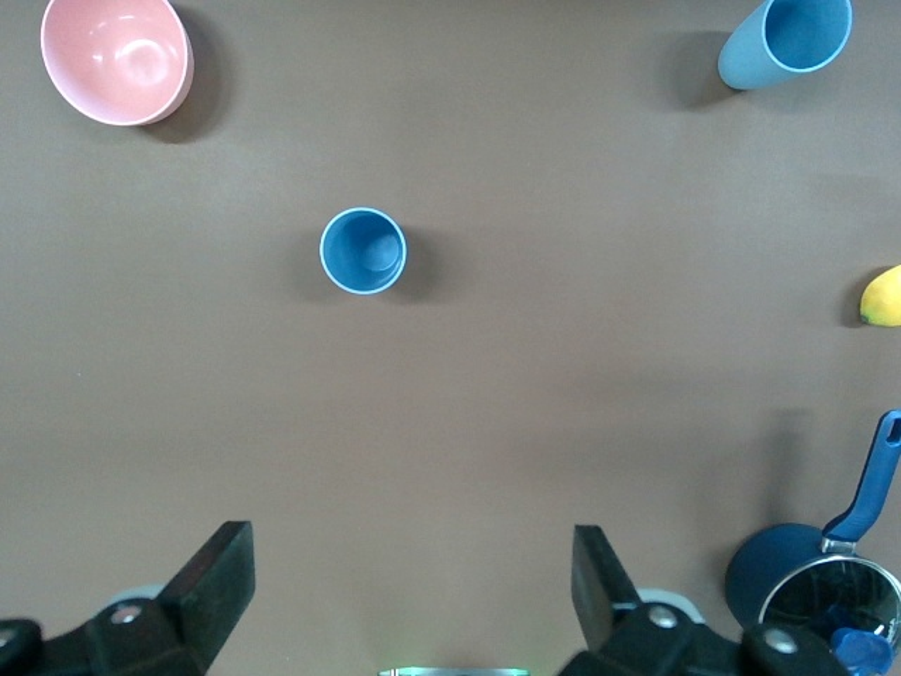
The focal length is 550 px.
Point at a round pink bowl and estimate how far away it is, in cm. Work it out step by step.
Position in the image: (117, 55)
Edges: (44, 62), (193, 62)
Apparent size = 193 - 44 = 149 px
True size ≈ 14.1 cm
Distance = focal length * true size / apparent size = 550 * 14.1 / 149 = 52.0 cm
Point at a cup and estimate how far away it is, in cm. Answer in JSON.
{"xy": [790, 38], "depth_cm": 54.0}
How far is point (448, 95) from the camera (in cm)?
57.1
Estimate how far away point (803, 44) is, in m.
0.53
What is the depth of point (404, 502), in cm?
65.7
